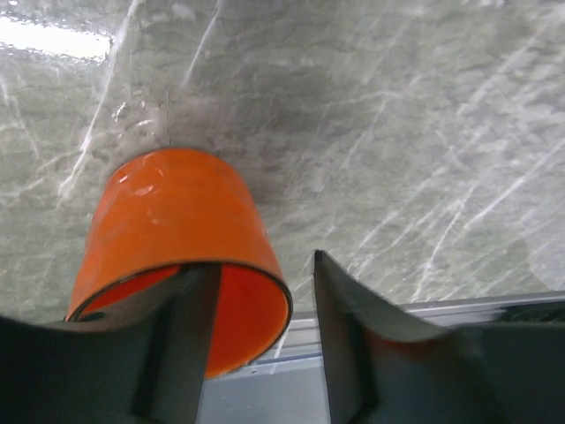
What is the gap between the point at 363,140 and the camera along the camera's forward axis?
20.8 cm

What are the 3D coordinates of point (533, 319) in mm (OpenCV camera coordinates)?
(340, 141, 459)

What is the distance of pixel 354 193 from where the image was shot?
9.22 inches

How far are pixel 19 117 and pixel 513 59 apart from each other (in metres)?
0.259

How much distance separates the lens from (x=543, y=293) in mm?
437

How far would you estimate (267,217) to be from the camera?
228 millimetres

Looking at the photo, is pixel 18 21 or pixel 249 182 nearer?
pixel 18 21

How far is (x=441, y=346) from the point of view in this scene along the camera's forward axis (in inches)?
1.56

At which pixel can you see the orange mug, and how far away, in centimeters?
(177, 222), 12.7 centimeters

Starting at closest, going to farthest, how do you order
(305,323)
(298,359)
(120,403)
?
(120,403), (305,323), (298,359)

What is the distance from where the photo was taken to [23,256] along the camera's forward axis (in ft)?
0.646

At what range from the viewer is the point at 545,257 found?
37.2cm

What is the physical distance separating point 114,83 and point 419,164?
0.617 ft

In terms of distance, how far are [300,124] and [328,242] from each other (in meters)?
0.103

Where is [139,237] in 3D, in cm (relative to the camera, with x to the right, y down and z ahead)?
(-5.1, 0.8, 12.2)

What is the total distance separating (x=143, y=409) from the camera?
0.241ft

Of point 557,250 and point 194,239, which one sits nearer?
point 194,239

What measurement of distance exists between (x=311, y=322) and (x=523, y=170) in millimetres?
219
